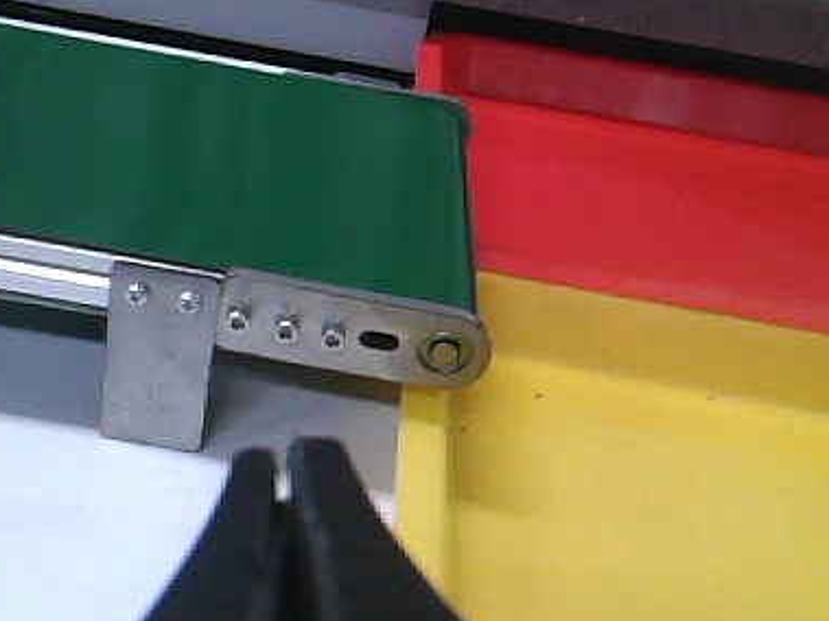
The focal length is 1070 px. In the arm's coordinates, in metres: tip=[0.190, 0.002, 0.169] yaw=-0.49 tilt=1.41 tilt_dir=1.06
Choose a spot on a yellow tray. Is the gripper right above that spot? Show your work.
Yellow tray: at (707, 523)
Going straight down, the gripper lands: below the picture
Offset right in the picture ≈ 0.152 m
Offset up in the picture ≈ 0.175 m
Picture right, in the arm's axes = (cos(yaw), sin(yaw)) = (cos(-0.49), sin(-0.49)) = (0.882, -0.471)
Picture up, in the arm's axes = (-sin(yaw), cos(yaw)) = (0.471, 0.882)
Move = offset right × picture right + offset up × picture up = 0.152 × (0.882, -0.471) + 0.175 × (0.471, 0.882) = (0.216, 0.083) m
New position = tip + move = (0.190, 0.002) + (0.216, 0.083) = (0.406, 0.085) m
Distance to move = √(0.216² + 0.083²) = 0.231 m
Lined up (within 0.02 m)? 0.231 ≥ 0.02, so no
